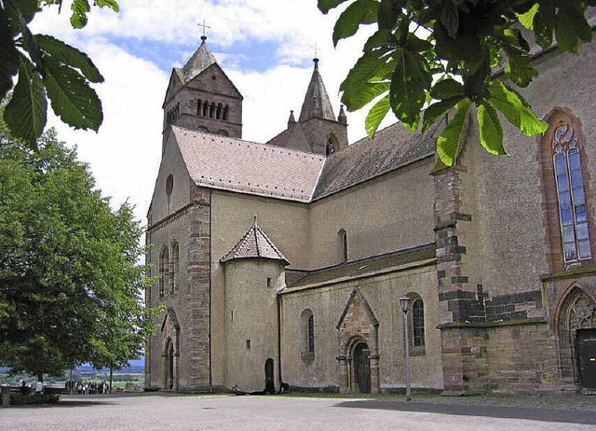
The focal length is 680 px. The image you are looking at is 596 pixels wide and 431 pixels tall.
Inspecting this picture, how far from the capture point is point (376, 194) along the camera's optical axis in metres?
34.7

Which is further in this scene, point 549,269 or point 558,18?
point 549,269

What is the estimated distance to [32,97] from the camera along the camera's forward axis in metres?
2.06

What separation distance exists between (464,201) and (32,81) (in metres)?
24.3

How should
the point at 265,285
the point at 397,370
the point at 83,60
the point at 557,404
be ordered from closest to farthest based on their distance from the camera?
the point at 83,60, the point at 557,404, the point at 397,370, the point at 265,285

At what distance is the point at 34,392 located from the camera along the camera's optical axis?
31594 mm

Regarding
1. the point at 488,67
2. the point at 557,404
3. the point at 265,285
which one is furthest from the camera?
the point at 265,285

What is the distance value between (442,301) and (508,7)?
23110mm

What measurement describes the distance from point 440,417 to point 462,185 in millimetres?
11268

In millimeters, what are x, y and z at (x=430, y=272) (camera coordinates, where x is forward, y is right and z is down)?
(26188, 5114, 2207)

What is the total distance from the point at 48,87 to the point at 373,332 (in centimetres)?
2720

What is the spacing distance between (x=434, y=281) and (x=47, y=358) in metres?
15.0

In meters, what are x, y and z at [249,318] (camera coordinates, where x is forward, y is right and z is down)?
(34.72, -2.50, 5.26)

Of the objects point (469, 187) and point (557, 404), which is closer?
point (557, 404)

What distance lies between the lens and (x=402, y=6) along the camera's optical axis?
2.53 meters

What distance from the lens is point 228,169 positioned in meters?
38.8

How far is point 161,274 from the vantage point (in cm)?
4031

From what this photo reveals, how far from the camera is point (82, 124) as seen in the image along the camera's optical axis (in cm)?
223

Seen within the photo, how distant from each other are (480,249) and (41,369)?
17488 millimetres

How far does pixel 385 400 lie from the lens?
23.2 m

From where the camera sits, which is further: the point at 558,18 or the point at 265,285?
the point at 265,285

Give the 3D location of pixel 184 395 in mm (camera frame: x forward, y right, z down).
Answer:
(33062, -5505, 8722)

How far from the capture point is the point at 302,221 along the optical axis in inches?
1565
